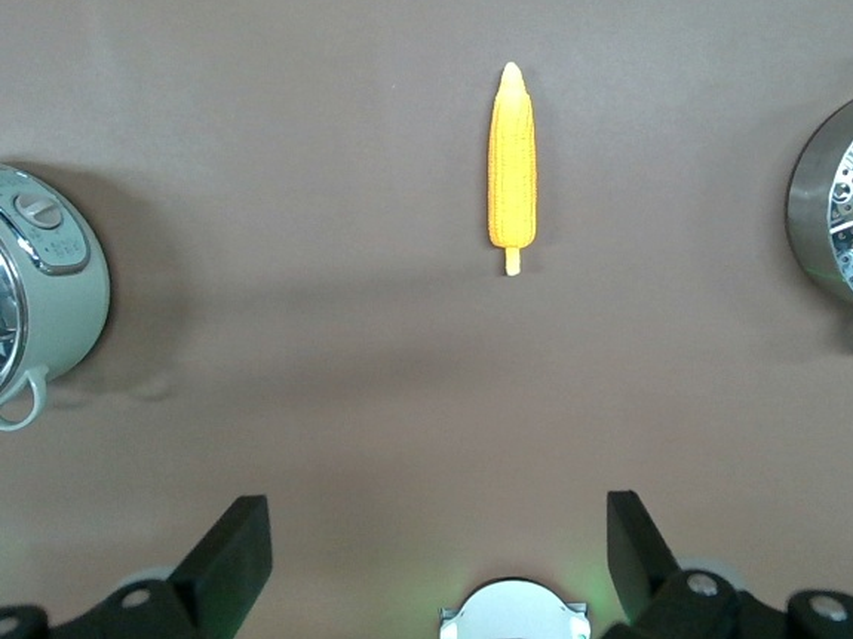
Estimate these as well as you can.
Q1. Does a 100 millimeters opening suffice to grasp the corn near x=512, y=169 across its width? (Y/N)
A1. Y

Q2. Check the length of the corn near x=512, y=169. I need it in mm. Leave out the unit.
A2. 212

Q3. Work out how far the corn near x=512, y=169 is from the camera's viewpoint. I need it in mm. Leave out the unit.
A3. 562

